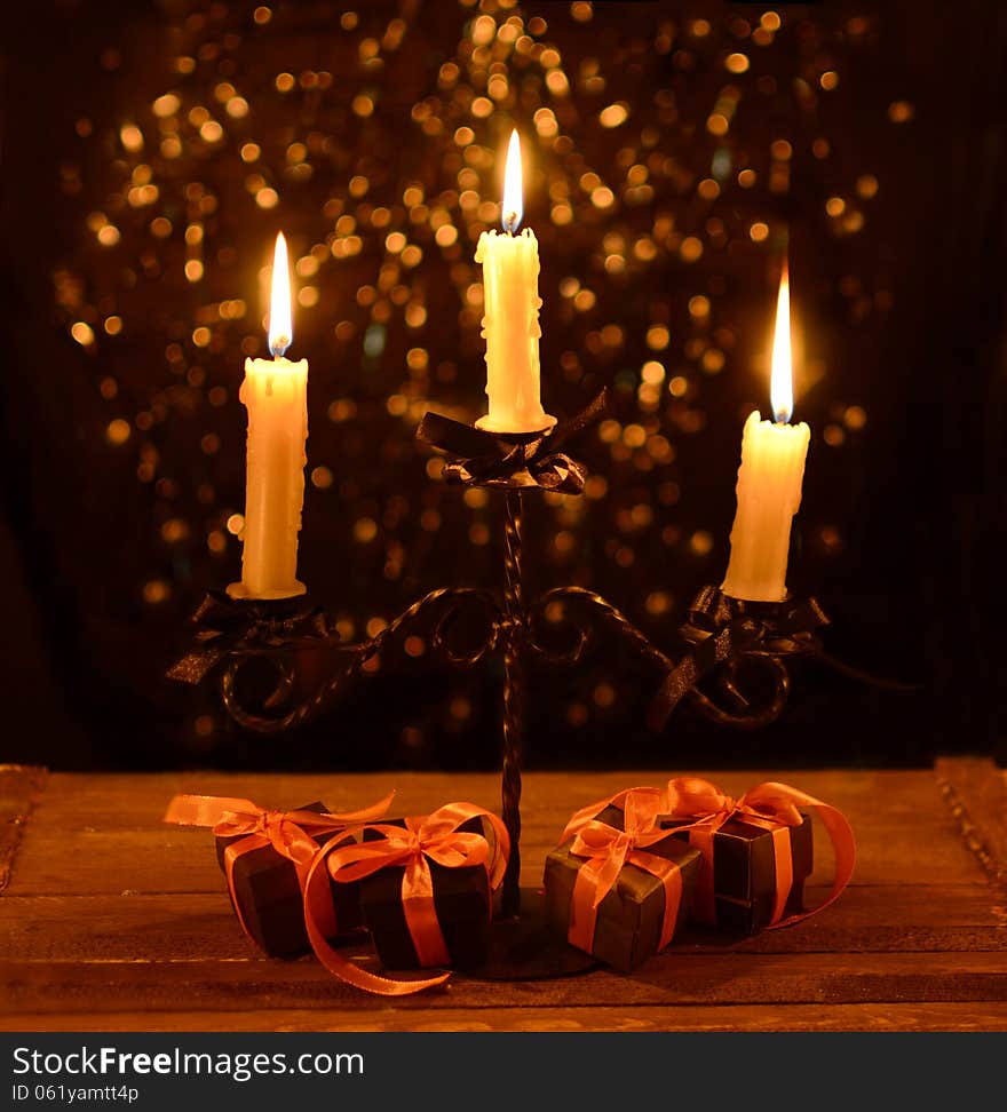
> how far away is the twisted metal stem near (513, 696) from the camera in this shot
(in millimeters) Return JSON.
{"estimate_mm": 793}
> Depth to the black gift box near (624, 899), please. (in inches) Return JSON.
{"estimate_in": 30.6}
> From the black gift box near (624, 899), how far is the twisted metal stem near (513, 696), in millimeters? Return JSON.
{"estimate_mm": 84}
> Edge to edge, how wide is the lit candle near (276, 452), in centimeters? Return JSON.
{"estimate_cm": 1.8}
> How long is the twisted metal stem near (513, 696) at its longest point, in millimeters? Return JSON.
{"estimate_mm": 155}
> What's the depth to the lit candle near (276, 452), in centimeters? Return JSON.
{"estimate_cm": 71.9}
